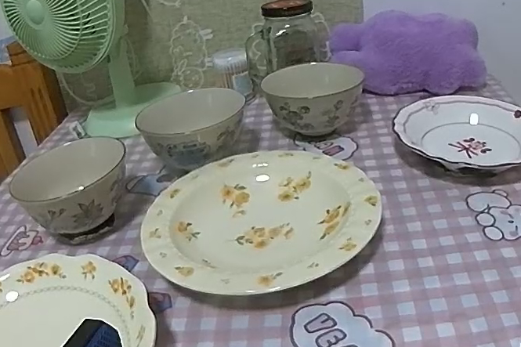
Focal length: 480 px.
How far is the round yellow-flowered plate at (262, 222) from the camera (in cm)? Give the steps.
Physical size ~ 20.2 cm
Edge pixels: (143, 250), (379, 194)
Size in the image = sqrt((379 - 143)**2 + (250 - 194)**2) = 243 px
Depth = focal length * physical size / size in the image = 480 * 20.2 / 243 = 39.9 cm
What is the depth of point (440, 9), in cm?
70.8
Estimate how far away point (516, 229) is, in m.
0.403
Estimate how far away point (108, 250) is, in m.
0.426
